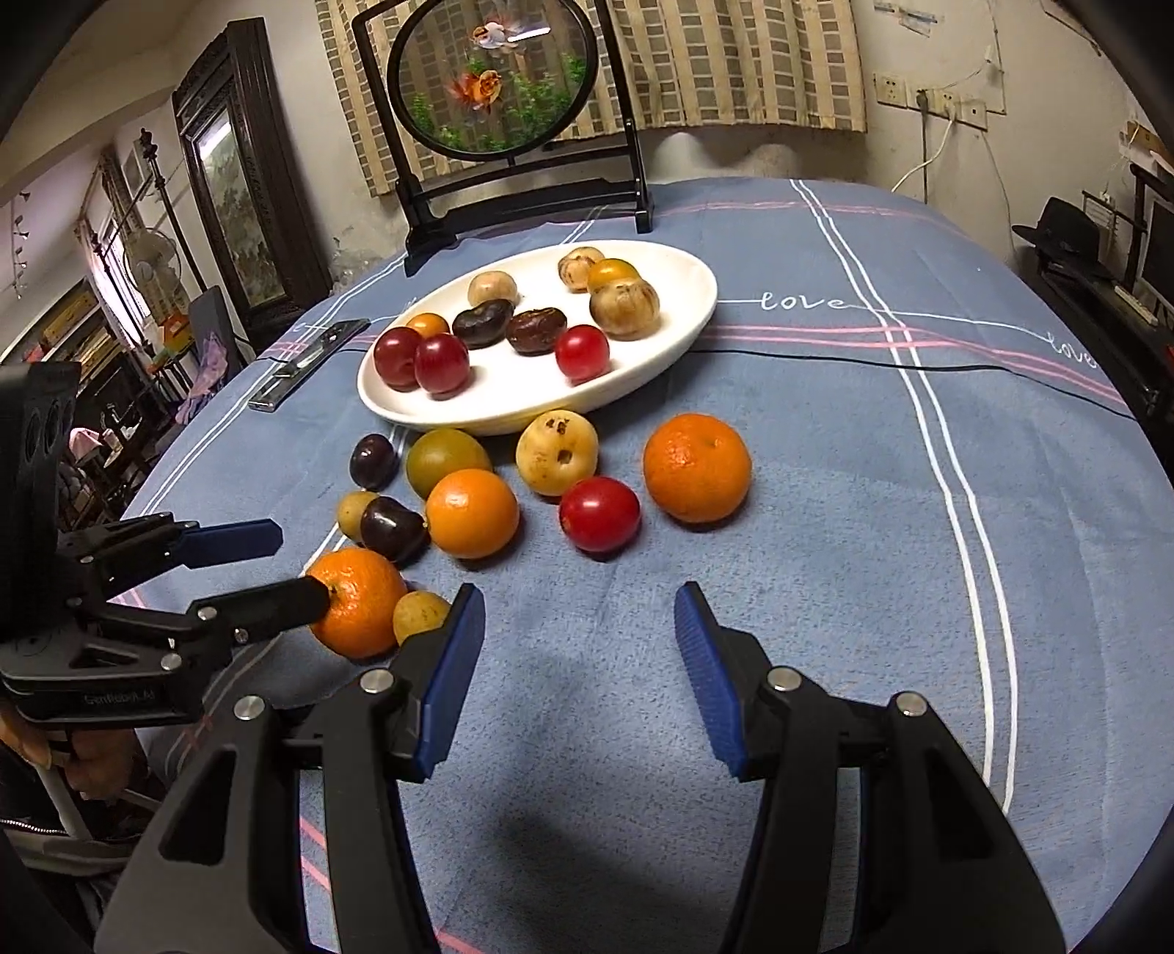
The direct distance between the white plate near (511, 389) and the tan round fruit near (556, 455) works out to 98 mm.
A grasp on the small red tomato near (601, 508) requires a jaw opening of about 29 mm.
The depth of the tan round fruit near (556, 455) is 191 mm.
